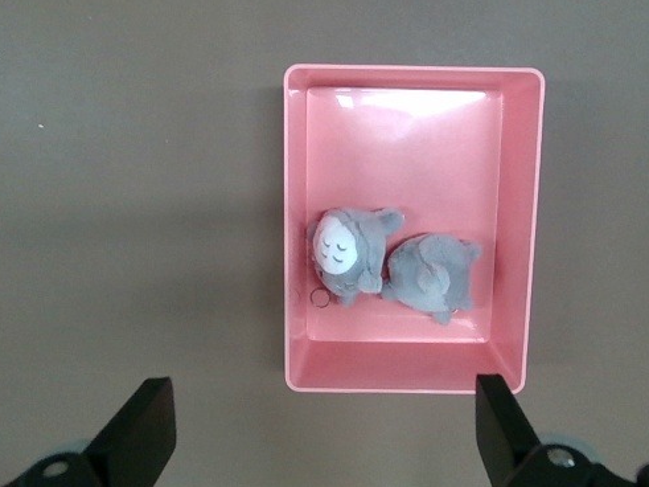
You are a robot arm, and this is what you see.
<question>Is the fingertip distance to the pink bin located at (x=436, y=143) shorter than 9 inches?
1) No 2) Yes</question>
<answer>1</answer>
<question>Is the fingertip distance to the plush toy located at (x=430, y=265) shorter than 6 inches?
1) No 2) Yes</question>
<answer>1</answer>
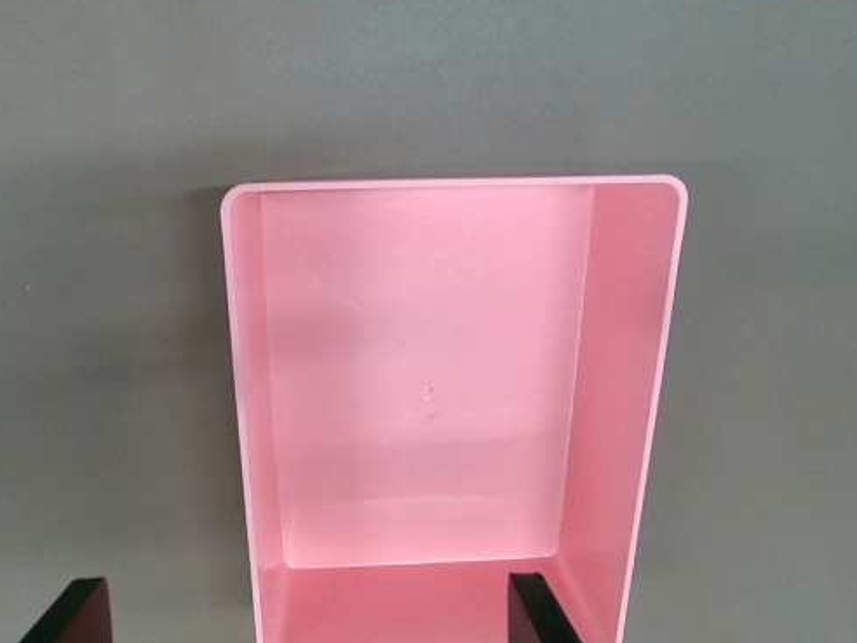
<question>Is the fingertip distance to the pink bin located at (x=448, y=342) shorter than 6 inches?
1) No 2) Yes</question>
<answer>1</answer>
